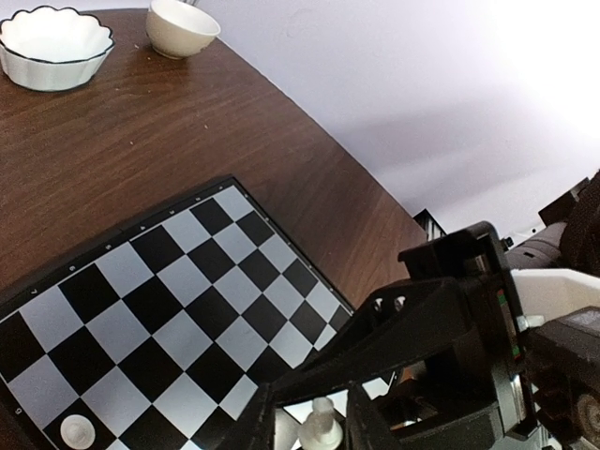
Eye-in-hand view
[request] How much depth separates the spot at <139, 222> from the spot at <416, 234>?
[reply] Approximately 34.6 cm
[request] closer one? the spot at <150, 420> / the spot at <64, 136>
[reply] The spot at <150, 420>
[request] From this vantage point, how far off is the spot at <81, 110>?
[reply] Approximately 24.7 cm
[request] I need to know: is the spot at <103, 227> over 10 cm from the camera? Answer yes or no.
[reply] Yes
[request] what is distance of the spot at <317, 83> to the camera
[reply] Approximately 58.0 cm
